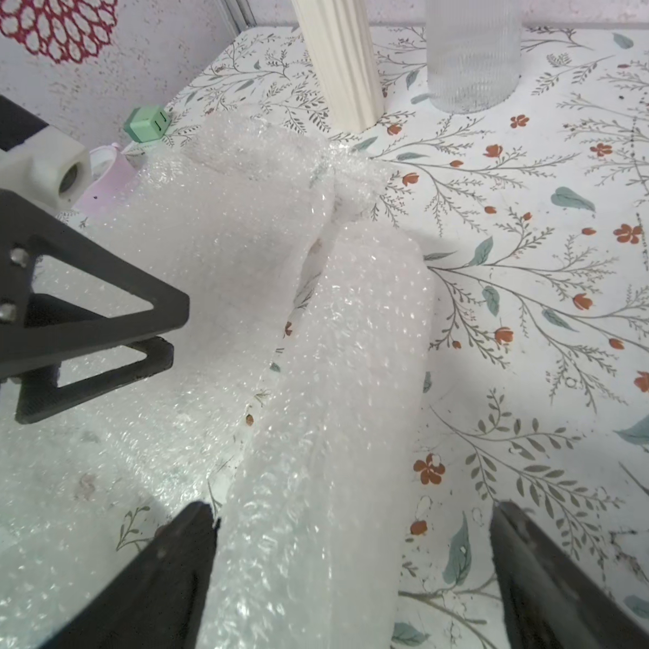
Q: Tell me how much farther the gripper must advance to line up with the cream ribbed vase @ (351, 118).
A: Roughly 362 mm.
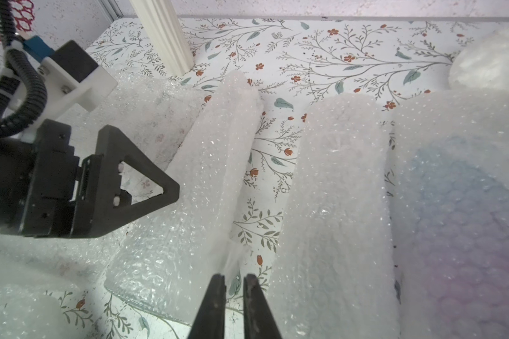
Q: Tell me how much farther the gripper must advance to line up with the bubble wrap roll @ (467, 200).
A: Roughly 69 mm.
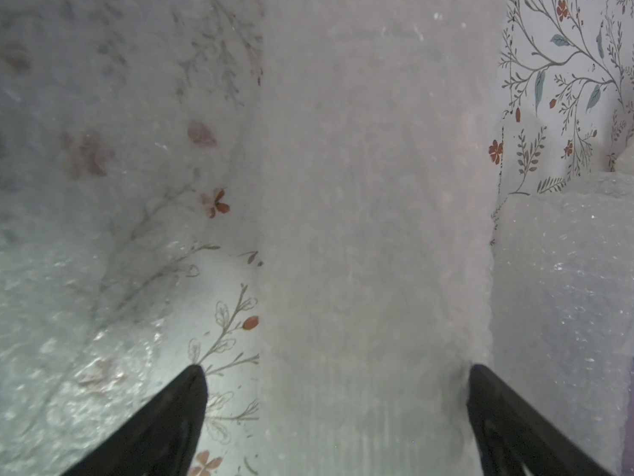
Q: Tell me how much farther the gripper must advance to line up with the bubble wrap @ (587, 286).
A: Roughly 68 mm.
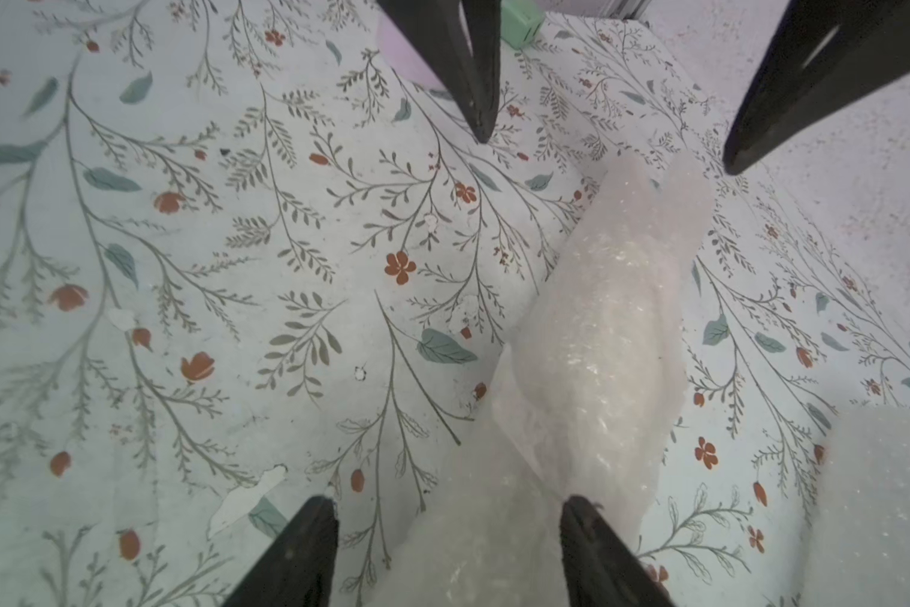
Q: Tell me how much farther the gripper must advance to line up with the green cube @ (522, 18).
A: Roughly 360 mm.
